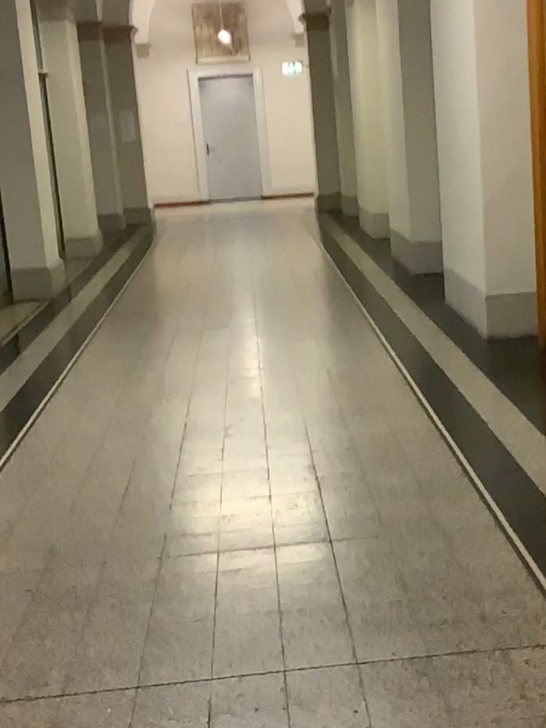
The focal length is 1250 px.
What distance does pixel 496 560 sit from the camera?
408 cm

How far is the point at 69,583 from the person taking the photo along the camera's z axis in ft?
13.8

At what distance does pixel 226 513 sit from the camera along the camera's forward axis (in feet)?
15.7

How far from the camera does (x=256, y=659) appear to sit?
138 inches

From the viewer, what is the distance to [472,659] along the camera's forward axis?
3.38 m
